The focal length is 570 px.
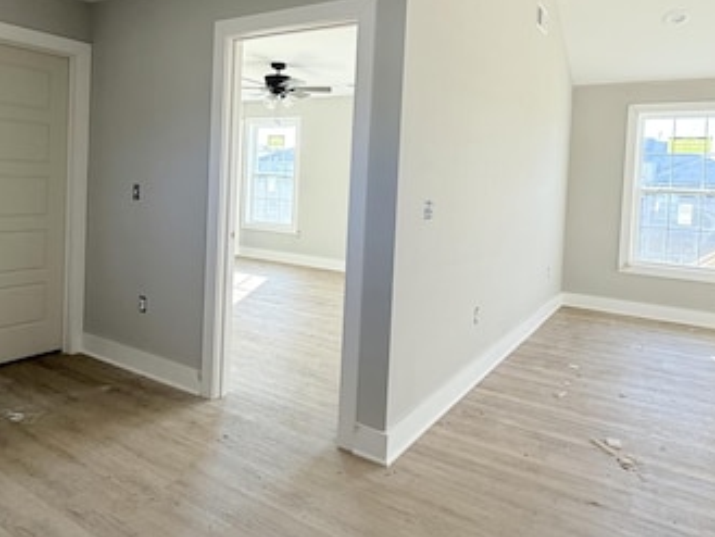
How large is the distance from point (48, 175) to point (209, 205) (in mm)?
1295

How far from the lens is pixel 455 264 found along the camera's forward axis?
3.46 metres

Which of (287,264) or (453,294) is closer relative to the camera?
(453,294)

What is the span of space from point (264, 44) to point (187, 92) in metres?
2.36

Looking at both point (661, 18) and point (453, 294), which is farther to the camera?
point (661, 18)

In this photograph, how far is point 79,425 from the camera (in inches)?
113

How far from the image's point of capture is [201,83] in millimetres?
3118

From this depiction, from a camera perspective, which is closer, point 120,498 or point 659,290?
point 120,498

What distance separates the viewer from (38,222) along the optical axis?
3.54m

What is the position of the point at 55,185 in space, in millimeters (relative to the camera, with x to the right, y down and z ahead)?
(-2071, -564, 3588)

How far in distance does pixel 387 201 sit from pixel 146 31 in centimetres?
198

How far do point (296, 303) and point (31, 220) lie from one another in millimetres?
3033

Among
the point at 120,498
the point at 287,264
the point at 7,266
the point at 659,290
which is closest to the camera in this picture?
the point at 120,498

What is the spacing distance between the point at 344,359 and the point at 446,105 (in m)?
1.43

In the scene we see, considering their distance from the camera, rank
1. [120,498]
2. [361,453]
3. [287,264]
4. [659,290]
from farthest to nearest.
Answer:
[287,264]
[659,290]
[361,453]
[120,498]

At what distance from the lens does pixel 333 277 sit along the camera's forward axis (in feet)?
25.2

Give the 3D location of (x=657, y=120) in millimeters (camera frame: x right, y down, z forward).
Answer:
(2934, -1531, 6054)

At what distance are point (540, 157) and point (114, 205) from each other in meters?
3.57

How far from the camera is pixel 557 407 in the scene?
3.76 metres

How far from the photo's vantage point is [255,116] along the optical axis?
8518 mm

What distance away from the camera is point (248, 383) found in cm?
368

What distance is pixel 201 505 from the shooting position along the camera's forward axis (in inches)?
92.4

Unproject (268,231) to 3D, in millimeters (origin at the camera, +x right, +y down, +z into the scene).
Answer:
(-1423, -605, 8647)
